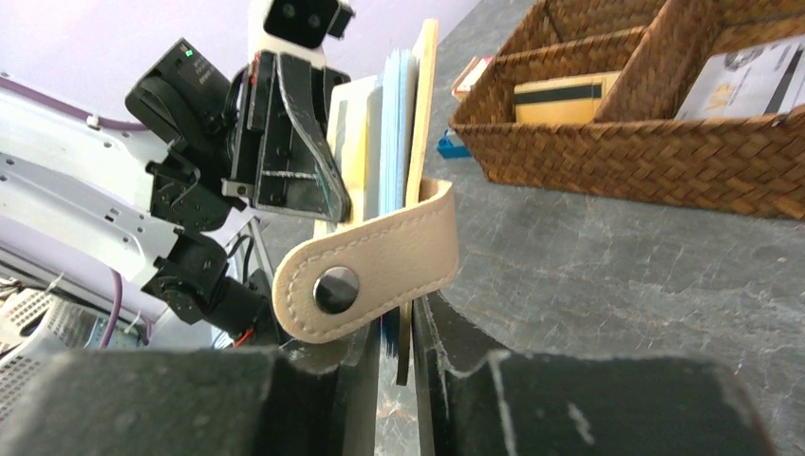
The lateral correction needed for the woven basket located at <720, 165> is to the right.
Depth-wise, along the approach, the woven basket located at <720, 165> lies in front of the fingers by 9.2 cm.
